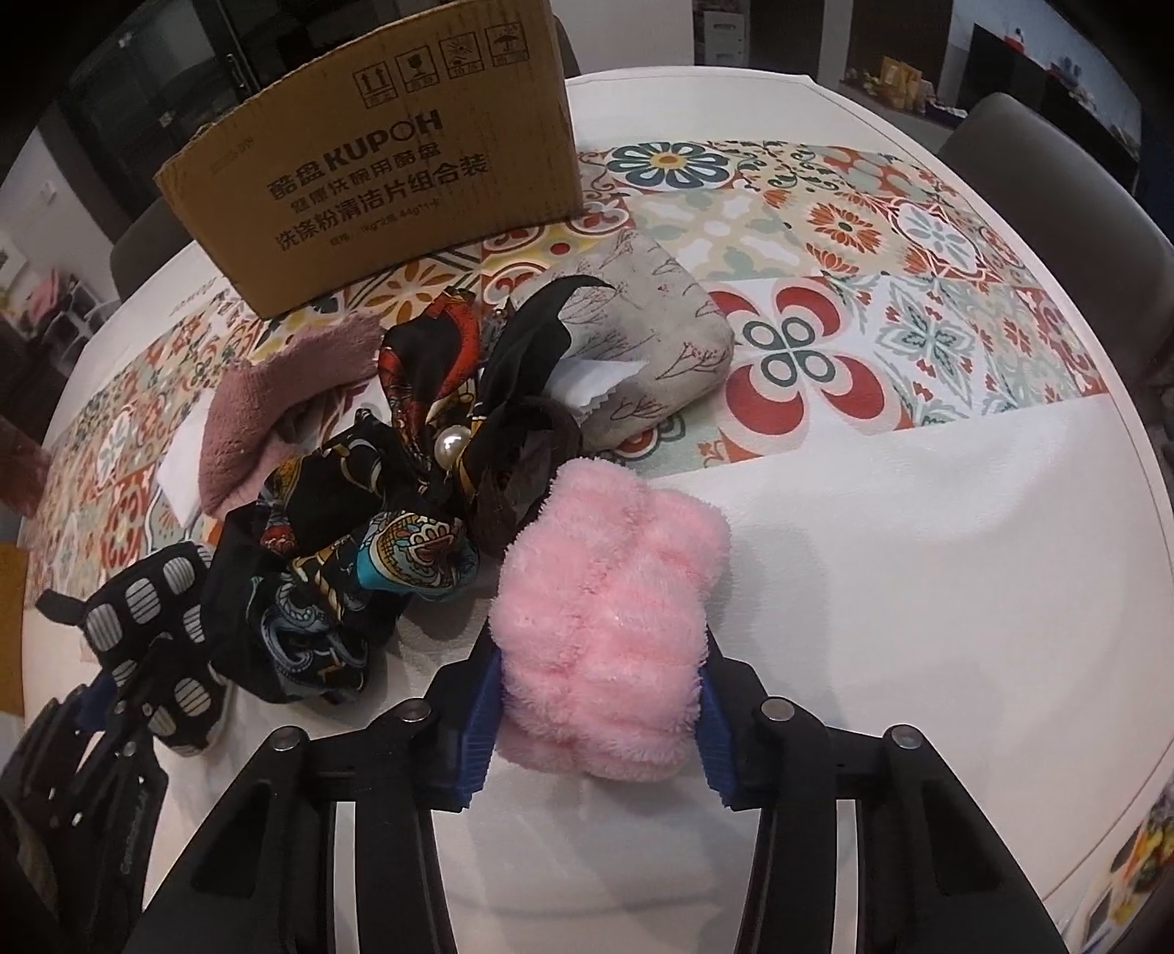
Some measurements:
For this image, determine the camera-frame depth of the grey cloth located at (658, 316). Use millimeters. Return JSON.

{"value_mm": 163}

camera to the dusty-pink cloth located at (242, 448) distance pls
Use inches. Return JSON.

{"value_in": 6.5}

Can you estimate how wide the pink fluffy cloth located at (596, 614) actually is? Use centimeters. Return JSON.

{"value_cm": 4.9}

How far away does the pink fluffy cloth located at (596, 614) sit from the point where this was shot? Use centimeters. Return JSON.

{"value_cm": 9.7}

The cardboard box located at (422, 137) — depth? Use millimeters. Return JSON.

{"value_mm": 157}

